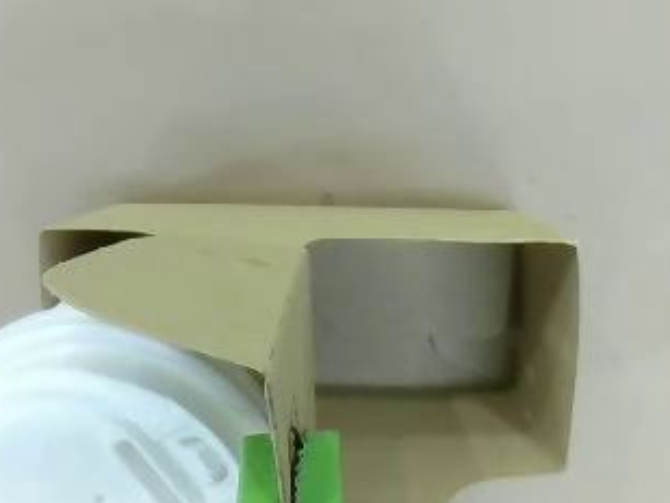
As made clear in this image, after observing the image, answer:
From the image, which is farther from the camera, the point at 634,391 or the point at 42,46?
the point at 634,391

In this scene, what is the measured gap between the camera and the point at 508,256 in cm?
33.5

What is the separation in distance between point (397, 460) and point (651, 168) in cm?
16.9

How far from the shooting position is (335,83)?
12.77 inches

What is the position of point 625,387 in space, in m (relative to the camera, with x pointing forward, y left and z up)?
(0.347, -0.136, -0.062)

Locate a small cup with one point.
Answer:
[98,460]

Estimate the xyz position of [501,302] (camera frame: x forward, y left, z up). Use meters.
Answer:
(0.339, -0.073, -0.022)

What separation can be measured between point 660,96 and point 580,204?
61mm

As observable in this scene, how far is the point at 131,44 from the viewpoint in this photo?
1.054ft

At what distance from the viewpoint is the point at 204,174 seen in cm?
33.1

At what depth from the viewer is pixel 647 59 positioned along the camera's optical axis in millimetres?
321

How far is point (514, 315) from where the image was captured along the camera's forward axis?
13.37 inches

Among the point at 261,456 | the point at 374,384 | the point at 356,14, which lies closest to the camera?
the point at 261,456

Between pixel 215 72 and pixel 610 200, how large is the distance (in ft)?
0.588

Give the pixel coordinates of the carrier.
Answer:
(220, 295)

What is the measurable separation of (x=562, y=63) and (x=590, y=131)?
0.031m

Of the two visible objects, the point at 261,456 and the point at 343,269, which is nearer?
the point at 261,456

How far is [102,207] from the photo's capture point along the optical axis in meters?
0.333

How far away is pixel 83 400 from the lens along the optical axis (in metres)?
0.172
